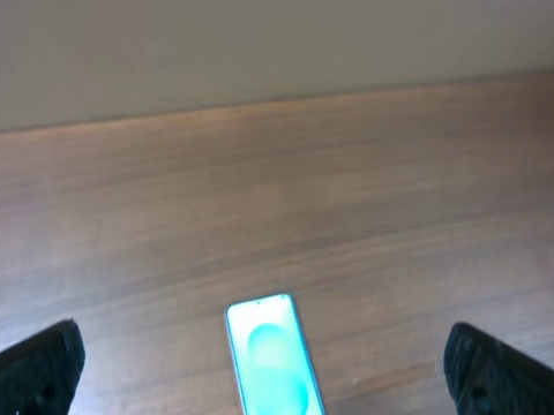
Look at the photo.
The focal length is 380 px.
> How far sideways must you move the gripper to be aligned with the phone at pixel (277,385)? (in centimetres)
0.8 cm right
> 30 cm forward along the gripper axis — would that still leave it short of the phone at pixel (277,385)? (yes/no)
no
> I want to point straight at the phone at pixel (277,385). In my camera view, up or down?
down
